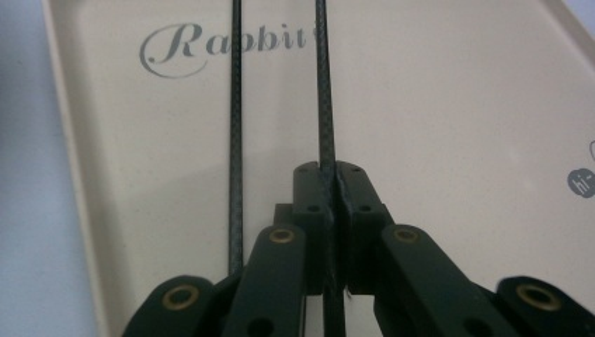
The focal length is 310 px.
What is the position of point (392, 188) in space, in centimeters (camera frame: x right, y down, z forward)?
(4.6, 1.0, 14.7)

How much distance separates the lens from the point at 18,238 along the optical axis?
0.323 ft

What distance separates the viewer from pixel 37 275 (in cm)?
9.6

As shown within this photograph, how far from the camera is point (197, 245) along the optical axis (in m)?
0.112

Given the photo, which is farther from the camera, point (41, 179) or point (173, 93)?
point (173, 93)

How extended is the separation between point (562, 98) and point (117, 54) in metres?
0.290

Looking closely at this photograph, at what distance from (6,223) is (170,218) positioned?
5.0 cm

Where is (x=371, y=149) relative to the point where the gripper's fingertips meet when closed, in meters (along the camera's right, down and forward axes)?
(0.027, -0.017, 0.039)

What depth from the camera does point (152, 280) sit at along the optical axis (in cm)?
10.3

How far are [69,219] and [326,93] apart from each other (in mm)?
102

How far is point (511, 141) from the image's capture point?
0.188 metres

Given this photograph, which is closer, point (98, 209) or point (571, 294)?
point (98, 209)

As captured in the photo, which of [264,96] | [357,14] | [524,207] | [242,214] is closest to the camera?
[242,214]

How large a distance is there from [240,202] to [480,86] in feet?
0.582

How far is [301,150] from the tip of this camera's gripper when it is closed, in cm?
3.2

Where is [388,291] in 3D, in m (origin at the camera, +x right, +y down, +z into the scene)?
(0.021, 0.028, 0.070)

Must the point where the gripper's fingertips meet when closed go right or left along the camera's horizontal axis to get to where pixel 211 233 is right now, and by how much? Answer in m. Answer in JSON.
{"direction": "left", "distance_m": 0.042}

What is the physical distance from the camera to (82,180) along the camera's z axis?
0.359 feet

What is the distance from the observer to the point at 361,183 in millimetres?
90

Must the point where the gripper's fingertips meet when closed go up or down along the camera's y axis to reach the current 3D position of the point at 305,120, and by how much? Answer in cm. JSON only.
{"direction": "up", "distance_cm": 3.1}

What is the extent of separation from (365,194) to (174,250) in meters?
0.071

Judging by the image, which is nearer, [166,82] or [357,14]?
[166,82]

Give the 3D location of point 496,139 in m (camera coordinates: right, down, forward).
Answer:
(0.121, -0.018, 0.184)

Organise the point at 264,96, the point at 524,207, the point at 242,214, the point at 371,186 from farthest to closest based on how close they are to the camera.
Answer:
the point at 524,207 → the point at 264,96 → the point at 242,214 → the point at 371,186

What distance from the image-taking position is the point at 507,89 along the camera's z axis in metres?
0.208

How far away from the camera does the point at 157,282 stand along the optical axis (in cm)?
10.3
